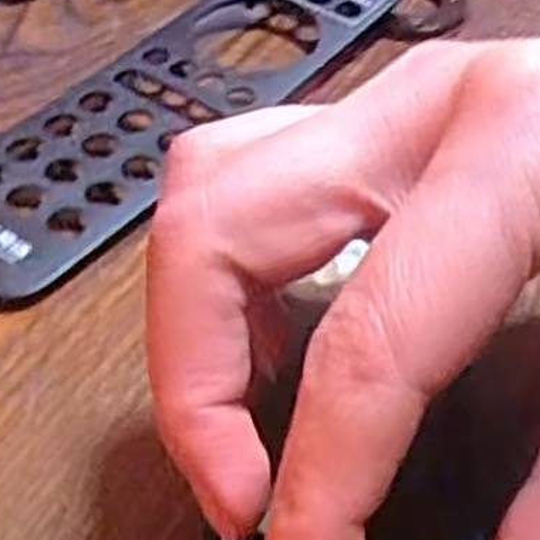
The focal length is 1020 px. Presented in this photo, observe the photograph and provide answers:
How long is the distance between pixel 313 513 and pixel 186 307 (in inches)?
1.33

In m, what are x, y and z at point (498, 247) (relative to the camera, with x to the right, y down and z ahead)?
(0.028, -0.003, 0.123)

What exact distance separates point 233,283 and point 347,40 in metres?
0.153

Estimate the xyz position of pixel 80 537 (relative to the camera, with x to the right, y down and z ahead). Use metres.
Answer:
(-0.033, 0.047, 0.174)

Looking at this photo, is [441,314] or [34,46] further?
[34,46]

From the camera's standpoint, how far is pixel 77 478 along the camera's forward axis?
0.603 ft

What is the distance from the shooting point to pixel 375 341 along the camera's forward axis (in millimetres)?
122

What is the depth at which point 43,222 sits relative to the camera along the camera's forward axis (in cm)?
23.1

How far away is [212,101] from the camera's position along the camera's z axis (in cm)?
26.3

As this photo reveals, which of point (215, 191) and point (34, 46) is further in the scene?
point (34, 46)

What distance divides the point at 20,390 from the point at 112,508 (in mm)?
34

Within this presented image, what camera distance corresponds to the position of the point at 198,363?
140mm

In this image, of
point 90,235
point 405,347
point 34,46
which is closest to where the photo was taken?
point 405,347

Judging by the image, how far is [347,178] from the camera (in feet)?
0.462

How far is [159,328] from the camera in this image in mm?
140

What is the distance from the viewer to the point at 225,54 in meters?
0.281

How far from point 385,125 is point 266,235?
0.023 m

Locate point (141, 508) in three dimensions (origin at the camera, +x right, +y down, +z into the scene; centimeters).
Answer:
(-2.3, 4.3, 17.9)

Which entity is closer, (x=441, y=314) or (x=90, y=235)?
(x=441, y=314)

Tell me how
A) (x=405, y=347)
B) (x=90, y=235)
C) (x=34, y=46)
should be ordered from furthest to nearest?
(x=34, y=46) > (x=90, y=235) > (x=405, y=347)

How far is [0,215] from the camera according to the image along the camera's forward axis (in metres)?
0.229
